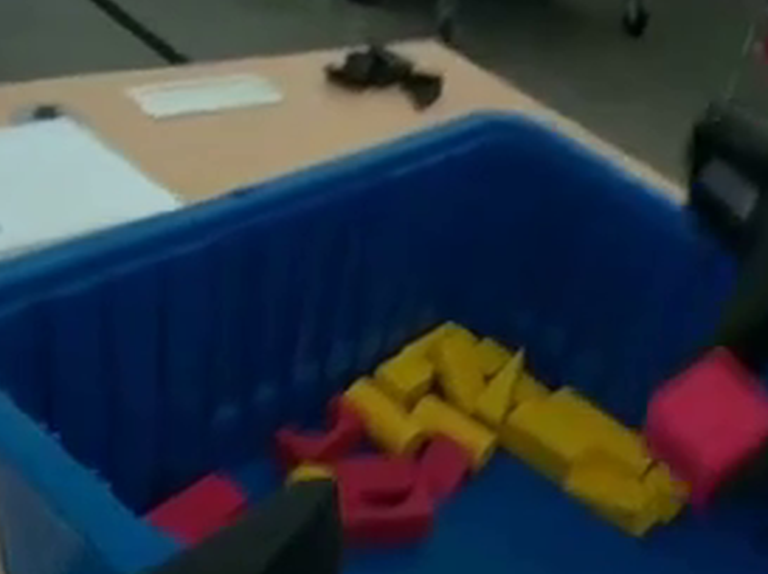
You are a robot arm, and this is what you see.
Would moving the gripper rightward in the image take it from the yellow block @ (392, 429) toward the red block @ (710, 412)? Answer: yes
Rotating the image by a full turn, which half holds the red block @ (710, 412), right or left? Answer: right
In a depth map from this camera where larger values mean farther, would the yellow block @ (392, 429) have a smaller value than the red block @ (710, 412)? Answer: no
